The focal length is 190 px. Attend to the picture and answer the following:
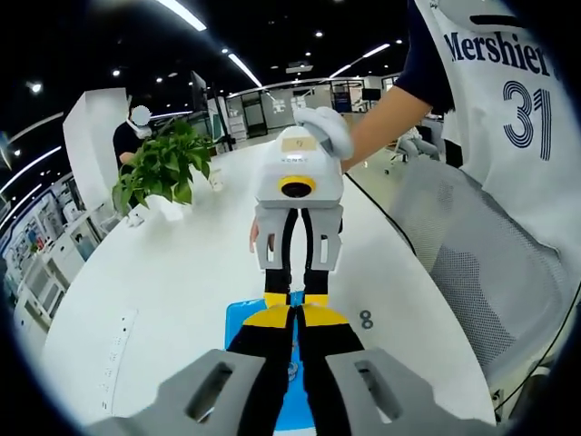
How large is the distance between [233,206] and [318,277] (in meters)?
0.498

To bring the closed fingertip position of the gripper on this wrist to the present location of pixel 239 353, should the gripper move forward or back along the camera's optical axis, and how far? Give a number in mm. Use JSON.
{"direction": "back", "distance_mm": 60}

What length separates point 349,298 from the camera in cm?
26.5

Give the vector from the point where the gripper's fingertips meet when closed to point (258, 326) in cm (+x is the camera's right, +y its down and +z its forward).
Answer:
(-2.1, -0.6, -3.3)

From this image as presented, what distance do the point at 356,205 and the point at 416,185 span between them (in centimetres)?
17.3

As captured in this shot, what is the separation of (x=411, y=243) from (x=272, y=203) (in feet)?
1.070

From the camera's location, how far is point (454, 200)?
264 mm

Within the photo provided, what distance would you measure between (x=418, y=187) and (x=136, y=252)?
0.805 meters

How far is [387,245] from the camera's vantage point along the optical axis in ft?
1.122

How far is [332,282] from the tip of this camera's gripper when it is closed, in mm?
197

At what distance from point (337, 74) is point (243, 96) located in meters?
3.082

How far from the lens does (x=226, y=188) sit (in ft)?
2.541

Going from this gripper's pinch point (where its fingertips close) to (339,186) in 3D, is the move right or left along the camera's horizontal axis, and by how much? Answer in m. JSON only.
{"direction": "right", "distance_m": 0.034}

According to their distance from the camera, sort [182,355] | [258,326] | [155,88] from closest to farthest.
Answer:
[258,326] → [182,355] → [155,88]

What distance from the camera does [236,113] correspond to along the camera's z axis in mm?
5313

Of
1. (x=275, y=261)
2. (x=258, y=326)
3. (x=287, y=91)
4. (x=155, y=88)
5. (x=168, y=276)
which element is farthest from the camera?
(x=287, y=91)

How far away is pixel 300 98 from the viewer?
514.6 cm

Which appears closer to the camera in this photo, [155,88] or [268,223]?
[268,223]

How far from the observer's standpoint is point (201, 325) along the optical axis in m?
0.251

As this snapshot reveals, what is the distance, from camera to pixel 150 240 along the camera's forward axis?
0.516 m

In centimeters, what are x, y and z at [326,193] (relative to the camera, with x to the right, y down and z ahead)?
(2.6, -2.2, 15.2)

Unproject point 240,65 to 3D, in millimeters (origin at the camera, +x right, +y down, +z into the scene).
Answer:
(-1286, -3716, 3391)

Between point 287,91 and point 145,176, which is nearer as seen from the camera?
point 145,176

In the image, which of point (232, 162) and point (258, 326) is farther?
point (232, 162)

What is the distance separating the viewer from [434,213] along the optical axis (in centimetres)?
30.8

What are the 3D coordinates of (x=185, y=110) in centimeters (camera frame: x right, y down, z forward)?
(-312.3, -317.4, 425.2)

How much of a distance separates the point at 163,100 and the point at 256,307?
5.645 metres
